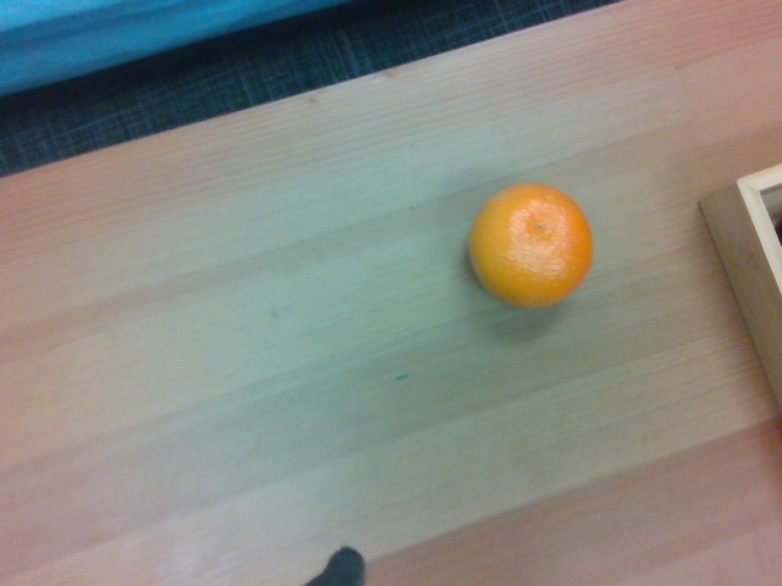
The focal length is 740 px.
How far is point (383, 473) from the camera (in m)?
0.32
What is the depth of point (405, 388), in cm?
33.0
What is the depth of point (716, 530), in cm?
32.9
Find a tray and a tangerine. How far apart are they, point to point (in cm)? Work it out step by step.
Tray: at (752, 256), depth ≈ 31.7 cm
Tangerine: at (529, 244), depth ≈ 30.2 cm
Gap across the image ≈ 9.7 cm
Depth gap = 31.7 − 30.2 = 1.5 cm
Distance = √(gap across the image² + depth gap²) = √(9.7² + 1.5²) = 9.8 cm
